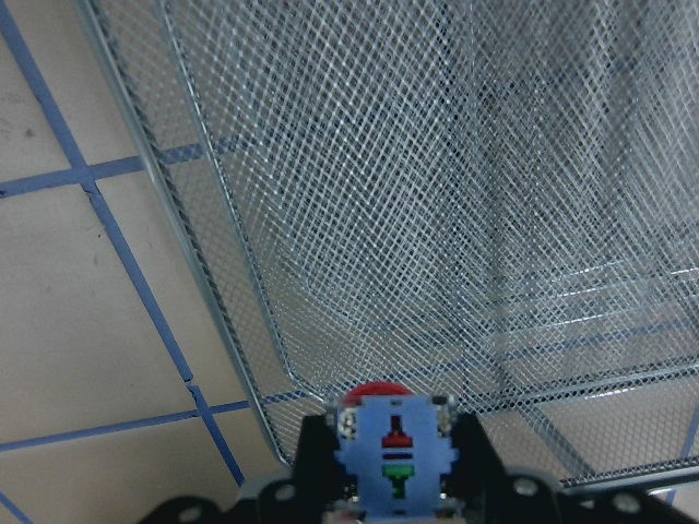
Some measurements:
> Looking at this photo, what's the depth of point x=249, y=379?
219 mm.
> In terms of distance from the camera, does point x=113, y=349 exceed point x=614, y=134?
Yes.
> Which is farther out, point x=273, y=419 or point x=630, y=42?
Point x=630, y=42.
> Which object, point x=635, y=47 or point x=258, y=490, has more distance to the camera?
Point x=635, y=47.
